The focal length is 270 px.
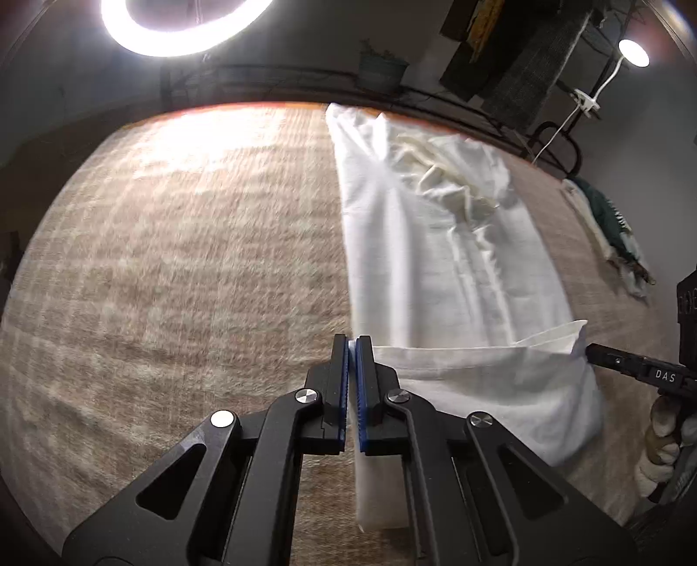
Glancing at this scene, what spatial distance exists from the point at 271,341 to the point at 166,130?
0.327m

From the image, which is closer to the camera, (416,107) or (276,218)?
(276,218)

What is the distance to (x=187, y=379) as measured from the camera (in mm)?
127

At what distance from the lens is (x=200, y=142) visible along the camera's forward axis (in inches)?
9.71

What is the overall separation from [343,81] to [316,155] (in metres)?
0.641

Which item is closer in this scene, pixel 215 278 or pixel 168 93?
pixel 215 278

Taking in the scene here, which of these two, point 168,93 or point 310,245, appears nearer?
point 310,245

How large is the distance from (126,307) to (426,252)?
0.227 m

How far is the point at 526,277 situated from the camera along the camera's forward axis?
210mm

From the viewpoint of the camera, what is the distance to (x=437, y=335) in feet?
0.537

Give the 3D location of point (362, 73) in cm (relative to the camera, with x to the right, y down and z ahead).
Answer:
(3.8, -58.6, 61.8)

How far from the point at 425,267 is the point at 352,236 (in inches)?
2.29

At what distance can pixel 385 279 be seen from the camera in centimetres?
17.9

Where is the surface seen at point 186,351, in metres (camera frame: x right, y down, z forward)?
(-0.098, 0.046, 0.136)

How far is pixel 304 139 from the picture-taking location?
0.873 feet

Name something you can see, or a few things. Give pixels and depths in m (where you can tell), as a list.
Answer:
- bright ring light (183, 21)
- white shirt (440, 261): 0.198 m
- beige plaid blanket (183, 270): 0.163 m
- small lamp (634, 45)
- hem (474, 348)

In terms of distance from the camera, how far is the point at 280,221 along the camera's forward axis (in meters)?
0.197

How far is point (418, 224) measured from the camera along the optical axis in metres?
0.216
